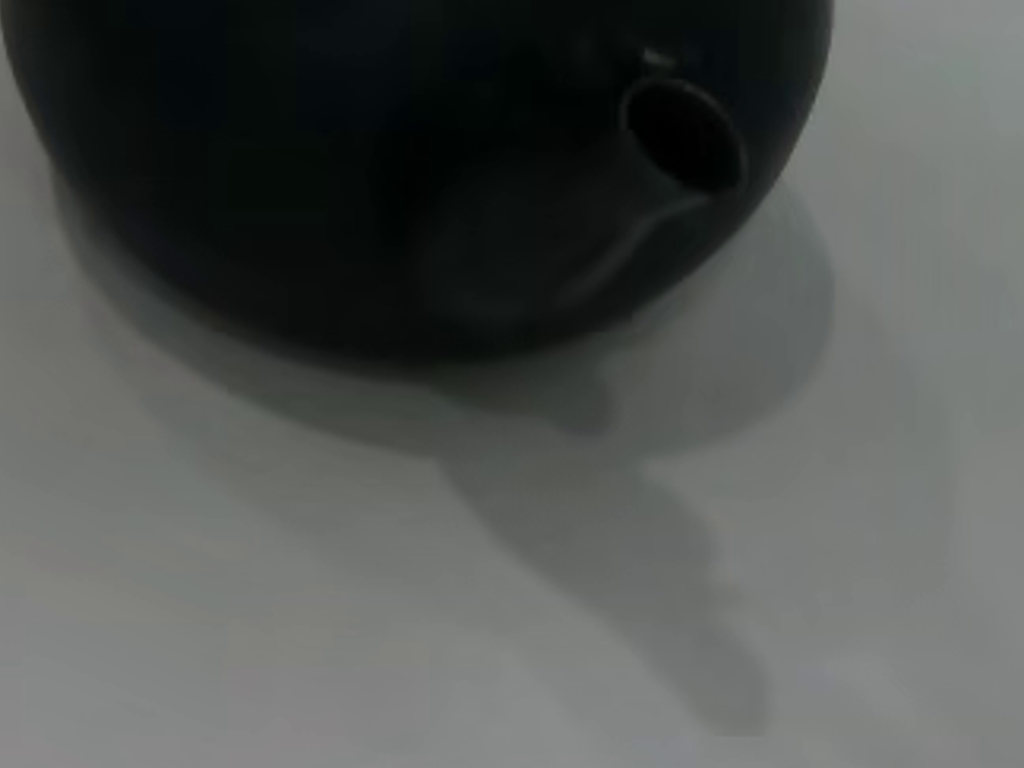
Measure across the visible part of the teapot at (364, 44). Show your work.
True size ~ 12.6 cm
Opposite edges: (7, 44), (826, 44)
Size in pixels = 826 - 7 = 819 px
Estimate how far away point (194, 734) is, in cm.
25.7
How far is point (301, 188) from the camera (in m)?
0.268
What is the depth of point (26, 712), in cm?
25.6
